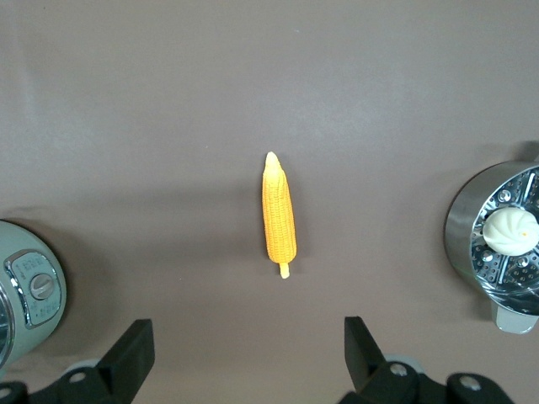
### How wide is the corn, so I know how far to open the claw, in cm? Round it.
5

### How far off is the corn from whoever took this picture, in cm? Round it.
52

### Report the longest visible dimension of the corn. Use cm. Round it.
21

